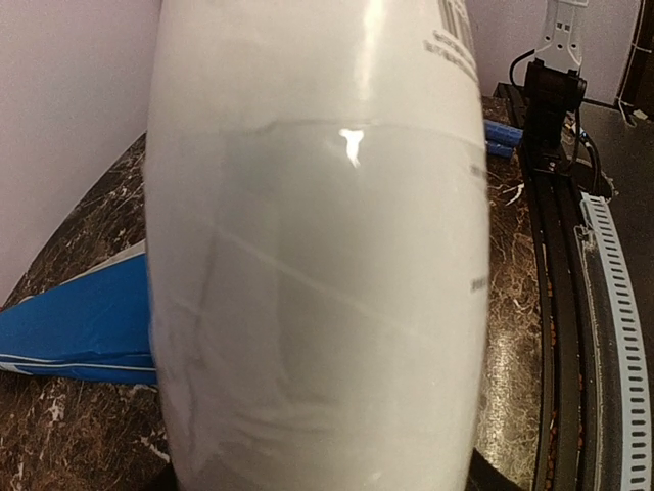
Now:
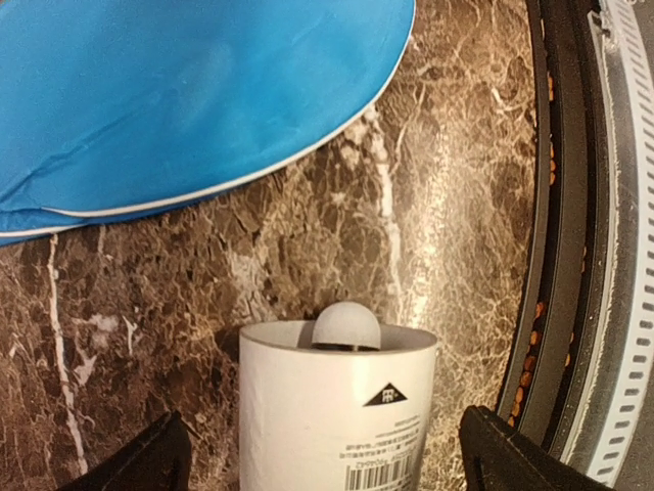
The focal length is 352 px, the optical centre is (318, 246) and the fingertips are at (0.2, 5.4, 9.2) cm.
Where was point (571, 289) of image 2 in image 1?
[575, 401]
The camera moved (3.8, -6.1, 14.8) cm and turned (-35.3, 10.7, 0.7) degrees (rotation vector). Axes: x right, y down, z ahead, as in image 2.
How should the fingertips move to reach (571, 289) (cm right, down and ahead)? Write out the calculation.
Same point in image 1: (575, 401)
Lens distortion: too large to triangulate
Depth by eye: about 15.2 cm
Right of the camera: about 13.5 cm
Down from the camera: about 2.3 cm
Offset = (right, down, depth) - fingertips = (13.5, 2.3, 15.2) - (0.2, 5.4, 9.2) = (13.3, -3.1, 6.0) cm
Would the fingertips close on that exact spot? no
